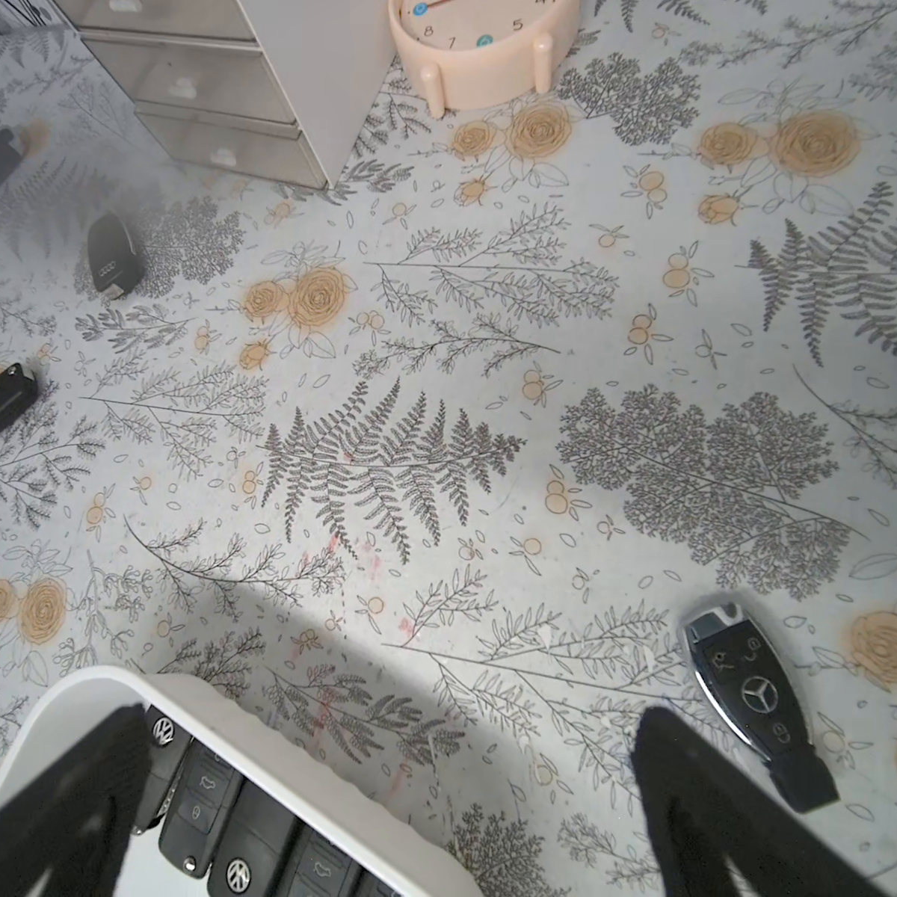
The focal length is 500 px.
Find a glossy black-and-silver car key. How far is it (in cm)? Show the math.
Position in the image: (250, 854)
Opposite edges: (222, 835), (285, 859)
Apparent size = √((285 - 222)² + (859 - 835)²) = 67 px
Real size ≈ 3.4 cm
Distance = focal length × real size / apparent size = 500 × 3.4 / 67 = 25.4 cm
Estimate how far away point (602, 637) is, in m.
0.239
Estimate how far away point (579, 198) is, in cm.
30.1
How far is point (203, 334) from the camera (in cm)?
35.5
